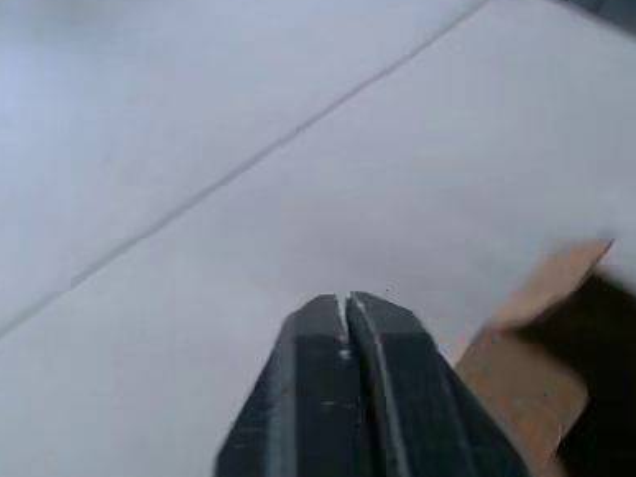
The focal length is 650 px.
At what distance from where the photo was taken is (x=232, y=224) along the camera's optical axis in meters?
0.31

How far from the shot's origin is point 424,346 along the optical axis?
73 mm

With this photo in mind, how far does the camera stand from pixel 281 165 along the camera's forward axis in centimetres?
35.4

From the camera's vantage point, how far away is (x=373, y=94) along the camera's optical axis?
0.43m

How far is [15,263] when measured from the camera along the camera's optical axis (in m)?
0.27

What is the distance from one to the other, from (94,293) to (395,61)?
0.916 feet

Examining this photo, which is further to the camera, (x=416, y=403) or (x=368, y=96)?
(x=368, y=96)

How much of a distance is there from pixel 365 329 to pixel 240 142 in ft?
0.95

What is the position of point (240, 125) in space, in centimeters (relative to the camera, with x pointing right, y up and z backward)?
(-4.4, 6.3, -36.5)

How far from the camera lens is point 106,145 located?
0.33 m

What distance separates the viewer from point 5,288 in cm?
25.8

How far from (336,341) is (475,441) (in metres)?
0.02

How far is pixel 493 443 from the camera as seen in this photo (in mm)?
64

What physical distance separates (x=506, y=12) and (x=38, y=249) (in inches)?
20.52

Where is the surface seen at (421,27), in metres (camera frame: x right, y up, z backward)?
(0.079, 0.161, -0.505)
